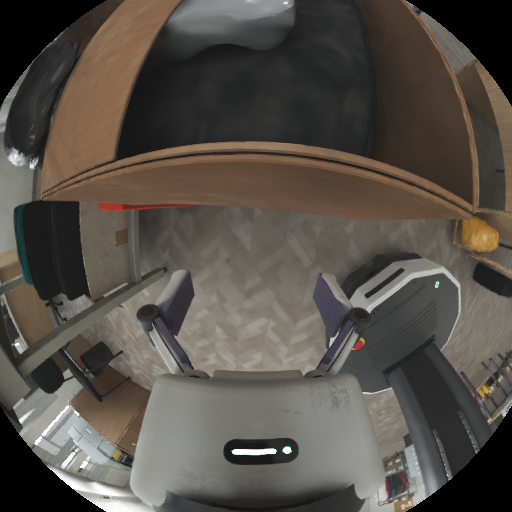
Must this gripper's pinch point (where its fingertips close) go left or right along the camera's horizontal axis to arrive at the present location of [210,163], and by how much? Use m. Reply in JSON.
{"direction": "left", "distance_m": 0.020}

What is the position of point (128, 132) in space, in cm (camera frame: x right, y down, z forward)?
(-14.7, -14.2, 13.3)

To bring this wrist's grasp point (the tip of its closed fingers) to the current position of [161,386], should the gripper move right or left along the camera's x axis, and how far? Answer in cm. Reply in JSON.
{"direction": "left", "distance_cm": 2.8}

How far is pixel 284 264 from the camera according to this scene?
64.9 centimetres

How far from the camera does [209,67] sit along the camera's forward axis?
0.339 ft

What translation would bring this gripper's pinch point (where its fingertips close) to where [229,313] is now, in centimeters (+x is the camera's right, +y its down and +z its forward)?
(-11.4, 22.9, 61.1)

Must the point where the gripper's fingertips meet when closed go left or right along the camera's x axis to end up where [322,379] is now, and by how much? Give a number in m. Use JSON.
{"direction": "right", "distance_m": 0.023}

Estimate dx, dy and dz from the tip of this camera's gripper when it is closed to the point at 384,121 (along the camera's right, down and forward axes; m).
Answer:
(0.174, -0.203, 0.012)

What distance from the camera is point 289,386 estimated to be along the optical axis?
0.045m

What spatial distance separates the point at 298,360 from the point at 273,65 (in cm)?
98.4

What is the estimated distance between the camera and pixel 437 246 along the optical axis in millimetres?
510

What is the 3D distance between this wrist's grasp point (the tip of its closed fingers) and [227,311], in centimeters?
66.0

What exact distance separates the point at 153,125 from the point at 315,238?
0.578 meters

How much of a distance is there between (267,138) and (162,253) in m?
0.743

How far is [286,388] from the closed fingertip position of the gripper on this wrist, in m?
0.093

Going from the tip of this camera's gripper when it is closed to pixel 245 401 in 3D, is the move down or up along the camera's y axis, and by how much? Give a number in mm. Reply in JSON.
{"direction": "down", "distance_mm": 20}

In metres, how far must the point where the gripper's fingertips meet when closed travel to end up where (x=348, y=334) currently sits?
0.077

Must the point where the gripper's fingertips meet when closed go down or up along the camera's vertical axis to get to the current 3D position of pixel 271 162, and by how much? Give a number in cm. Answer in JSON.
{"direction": "up", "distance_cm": 6.2}

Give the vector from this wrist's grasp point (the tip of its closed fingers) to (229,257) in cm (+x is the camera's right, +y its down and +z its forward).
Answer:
(-10.0, -1.6, 54.2)

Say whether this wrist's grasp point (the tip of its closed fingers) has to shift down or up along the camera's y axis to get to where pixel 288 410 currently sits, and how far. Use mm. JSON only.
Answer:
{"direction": "down", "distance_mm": 22}
